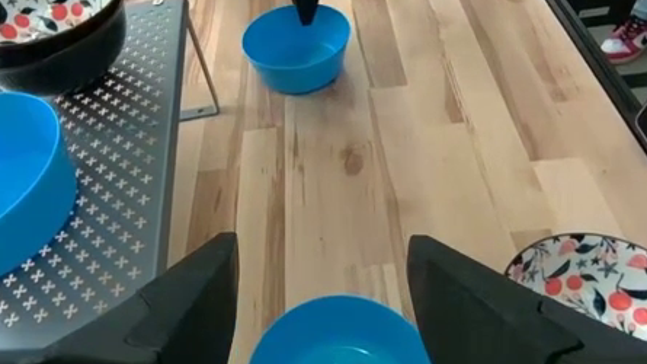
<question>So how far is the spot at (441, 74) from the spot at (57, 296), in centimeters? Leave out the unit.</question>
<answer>43</answer>
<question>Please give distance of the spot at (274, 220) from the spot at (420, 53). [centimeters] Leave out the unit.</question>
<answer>27</answer>
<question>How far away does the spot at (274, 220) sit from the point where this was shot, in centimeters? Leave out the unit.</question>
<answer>42</answer>
